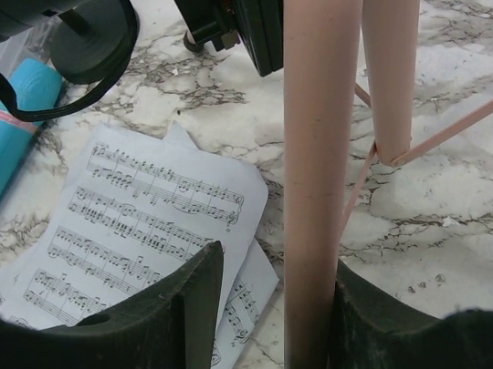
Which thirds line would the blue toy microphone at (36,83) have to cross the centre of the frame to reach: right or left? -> right
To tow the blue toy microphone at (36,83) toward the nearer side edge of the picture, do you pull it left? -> yes
